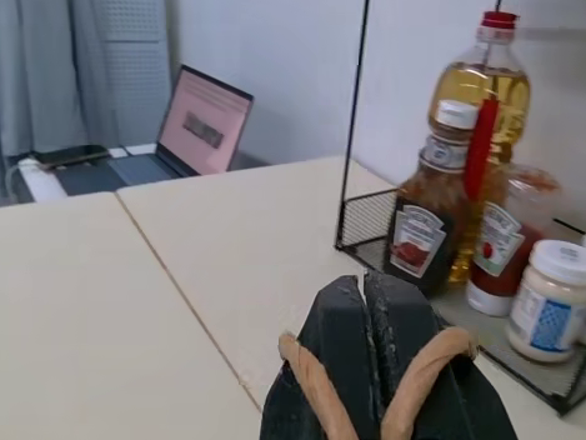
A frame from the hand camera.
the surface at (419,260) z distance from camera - 51.0 centimetres
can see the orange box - No
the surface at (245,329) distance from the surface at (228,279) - 8.9 centimetres
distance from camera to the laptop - 117.7 centimetres
